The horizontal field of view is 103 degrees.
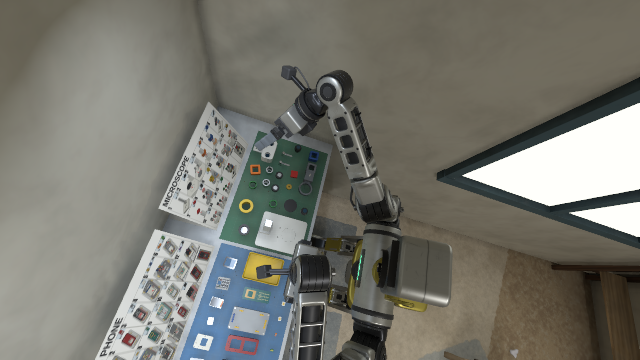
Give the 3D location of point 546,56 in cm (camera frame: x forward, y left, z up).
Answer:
(66.9, -58.9, 32.1)

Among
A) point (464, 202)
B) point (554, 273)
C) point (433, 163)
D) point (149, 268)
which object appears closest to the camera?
point (149, 268)

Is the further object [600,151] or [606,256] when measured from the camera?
[606,256]

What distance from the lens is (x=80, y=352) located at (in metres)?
0.715

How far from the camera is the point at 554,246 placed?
2.057m

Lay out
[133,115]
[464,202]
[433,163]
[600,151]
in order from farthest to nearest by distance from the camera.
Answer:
1. [464,202]
2. [433,163]
3. [600,151]
4. [133,115]

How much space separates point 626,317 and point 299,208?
2.979 metres

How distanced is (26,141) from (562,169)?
64.25 inches

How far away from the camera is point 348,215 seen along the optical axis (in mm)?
2106

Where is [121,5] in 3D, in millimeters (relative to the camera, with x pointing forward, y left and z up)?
(484, 373, 328)

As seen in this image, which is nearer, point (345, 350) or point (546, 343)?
point (345, 350)

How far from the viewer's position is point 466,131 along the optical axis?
1.013 m

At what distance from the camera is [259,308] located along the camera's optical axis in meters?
1.033

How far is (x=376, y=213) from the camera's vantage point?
0.597 meters

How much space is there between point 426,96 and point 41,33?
0.930 metres

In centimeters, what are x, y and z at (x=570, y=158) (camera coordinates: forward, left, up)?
(101.5, -98.9, 8.5)

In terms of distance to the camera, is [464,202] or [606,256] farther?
[606,256]

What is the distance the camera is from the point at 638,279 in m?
2.196

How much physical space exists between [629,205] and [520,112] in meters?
0.962

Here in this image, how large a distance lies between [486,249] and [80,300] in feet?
8.990

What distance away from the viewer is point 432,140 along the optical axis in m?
1.118

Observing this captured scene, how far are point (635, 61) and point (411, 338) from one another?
198.3 cm

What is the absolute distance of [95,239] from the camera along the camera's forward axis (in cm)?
62.5
